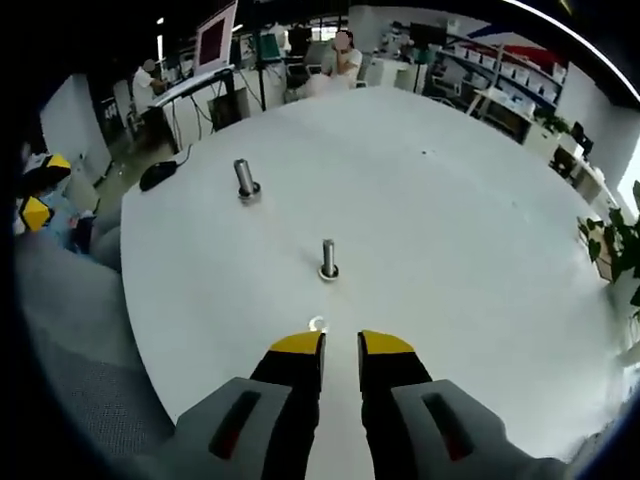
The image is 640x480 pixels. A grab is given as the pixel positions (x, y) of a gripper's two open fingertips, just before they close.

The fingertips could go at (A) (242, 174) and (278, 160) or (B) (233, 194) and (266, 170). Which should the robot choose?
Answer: B

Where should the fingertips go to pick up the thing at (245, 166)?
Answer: [[226, 186], [263, 170]]

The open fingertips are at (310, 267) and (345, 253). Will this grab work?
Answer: Yes

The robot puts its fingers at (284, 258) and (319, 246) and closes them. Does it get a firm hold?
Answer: No

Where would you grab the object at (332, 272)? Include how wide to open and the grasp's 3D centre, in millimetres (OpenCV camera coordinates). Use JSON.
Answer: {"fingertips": [[315, 263], [342, 260]], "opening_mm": 25, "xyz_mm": [-5, 22, 197]}

